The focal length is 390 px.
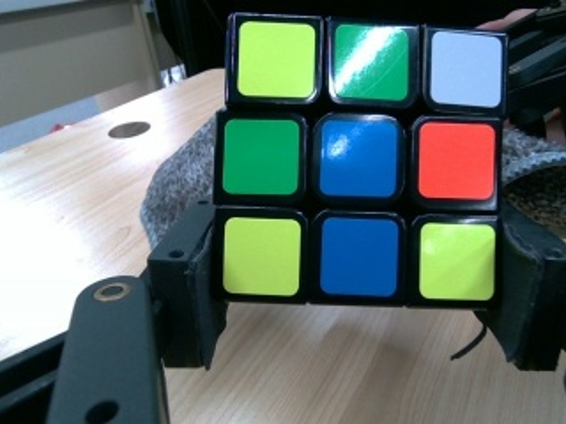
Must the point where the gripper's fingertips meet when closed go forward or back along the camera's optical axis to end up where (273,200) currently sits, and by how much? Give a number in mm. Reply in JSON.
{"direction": "back", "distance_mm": 26}

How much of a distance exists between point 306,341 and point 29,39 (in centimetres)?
164.0

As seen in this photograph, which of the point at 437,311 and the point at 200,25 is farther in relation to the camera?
the point at 200,25

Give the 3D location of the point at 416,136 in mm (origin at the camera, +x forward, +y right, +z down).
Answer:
(81, 29, -16)

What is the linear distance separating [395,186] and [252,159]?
0.104ft

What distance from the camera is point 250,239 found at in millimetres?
84

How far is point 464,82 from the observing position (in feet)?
0.262

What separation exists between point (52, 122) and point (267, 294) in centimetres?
177.3

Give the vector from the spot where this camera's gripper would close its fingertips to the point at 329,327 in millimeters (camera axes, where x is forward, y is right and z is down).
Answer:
(106, 10, 64)

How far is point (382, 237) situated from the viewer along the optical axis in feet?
0.267

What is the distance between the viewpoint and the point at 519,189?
5.68 inches

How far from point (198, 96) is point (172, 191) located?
414 mm

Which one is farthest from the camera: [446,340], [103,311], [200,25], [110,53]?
[110,53]

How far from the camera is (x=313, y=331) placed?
21.6 centimetres

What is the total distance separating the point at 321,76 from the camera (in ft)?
0.270

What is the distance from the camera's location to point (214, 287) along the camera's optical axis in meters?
0.085

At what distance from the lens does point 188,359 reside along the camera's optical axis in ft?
0.261

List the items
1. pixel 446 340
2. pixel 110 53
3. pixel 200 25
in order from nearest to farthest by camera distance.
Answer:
pixel 446 340 → pixel 200 25 → pixel 110 53

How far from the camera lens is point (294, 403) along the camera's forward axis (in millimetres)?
183

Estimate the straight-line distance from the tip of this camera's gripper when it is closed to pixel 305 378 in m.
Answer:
0.116

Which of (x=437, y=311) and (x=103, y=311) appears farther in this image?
(x=437, y=311)

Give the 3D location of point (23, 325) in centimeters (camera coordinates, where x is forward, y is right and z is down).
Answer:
(23.8, -15.5, 6.8)

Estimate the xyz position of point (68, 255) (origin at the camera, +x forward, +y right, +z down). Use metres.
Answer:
(0.289, -0.156, 0.032)

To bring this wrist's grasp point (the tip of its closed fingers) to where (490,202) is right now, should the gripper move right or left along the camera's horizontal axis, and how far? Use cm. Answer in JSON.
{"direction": "right", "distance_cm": 2.9}

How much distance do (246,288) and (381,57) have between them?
0.058 meters

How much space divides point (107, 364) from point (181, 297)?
0.070 ft

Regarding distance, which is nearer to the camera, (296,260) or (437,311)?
(296,260)
